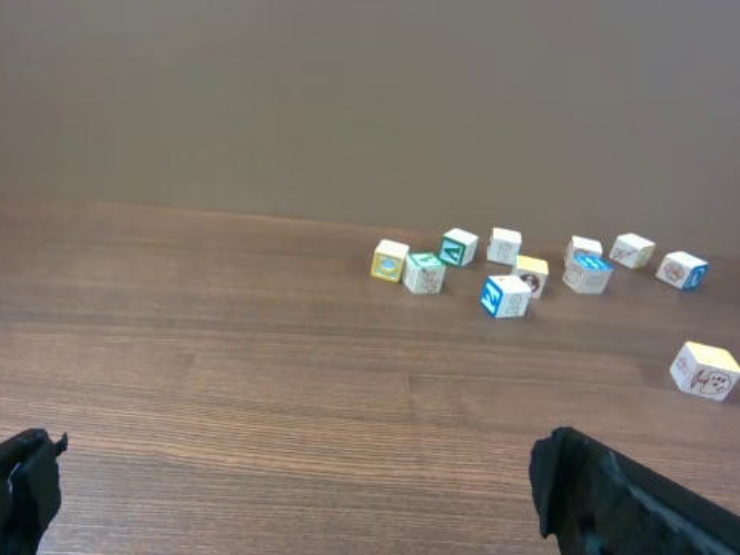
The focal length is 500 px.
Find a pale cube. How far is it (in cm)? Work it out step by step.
Location: (705, 369)
Opposite edges: (699, 396), (712, 347)
Span in the image = sqrt((712 - 699)**2 + (396 - 347)**2) = 51 px
Real span ~ 4.1 cm
Distance from the camera = focal length * real span / span in the image = 500 * 4.1 / 51 = 40.2 cm
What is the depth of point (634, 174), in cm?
59.3
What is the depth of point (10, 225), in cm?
55.5
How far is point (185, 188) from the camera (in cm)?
62.7
